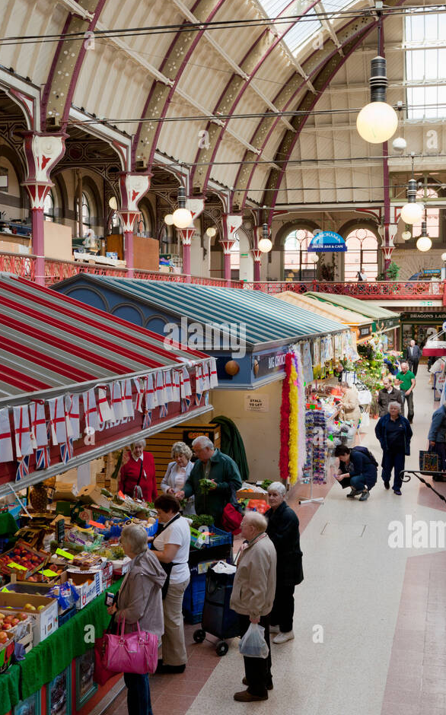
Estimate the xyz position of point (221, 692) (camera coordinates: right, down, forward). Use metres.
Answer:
(-0.01, 2.48, 5.55)

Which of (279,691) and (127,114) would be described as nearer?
(279,691)

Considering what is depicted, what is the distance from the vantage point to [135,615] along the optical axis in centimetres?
491

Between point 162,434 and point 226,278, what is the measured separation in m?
17.9

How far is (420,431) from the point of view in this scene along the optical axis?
1776cm

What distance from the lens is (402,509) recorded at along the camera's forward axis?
10.9 m

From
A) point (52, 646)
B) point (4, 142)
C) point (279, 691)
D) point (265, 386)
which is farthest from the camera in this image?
point (4, 142)

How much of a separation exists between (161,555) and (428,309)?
2739 centimetres

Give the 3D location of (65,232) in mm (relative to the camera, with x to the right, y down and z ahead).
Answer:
(-3020, -2391, 14485)

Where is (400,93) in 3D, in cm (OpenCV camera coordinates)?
(711, -1056, 3080)

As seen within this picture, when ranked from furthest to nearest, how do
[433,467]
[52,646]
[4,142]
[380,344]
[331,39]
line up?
[331,39] → [380,344] → [4,142] → [433,467] → [52,646]

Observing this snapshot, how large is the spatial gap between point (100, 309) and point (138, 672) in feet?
16.4

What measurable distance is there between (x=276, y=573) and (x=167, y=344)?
2850mm

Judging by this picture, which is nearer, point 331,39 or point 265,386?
point 265,386

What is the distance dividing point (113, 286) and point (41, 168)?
5931mm

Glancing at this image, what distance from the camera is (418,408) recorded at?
73.5 ft

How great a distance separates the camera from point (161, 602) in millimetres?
5284

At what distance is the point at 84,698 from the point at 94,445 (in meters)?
1.72

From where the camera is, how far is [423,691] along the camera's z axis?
561 centimetres

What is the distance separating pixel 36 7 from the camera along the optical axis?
1346cm

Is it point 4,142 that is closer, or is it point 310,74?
point 4,142

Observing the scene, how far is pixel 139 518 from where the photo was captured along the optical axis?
7175 mm

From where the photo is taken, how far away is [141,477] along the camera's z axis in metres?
8.40
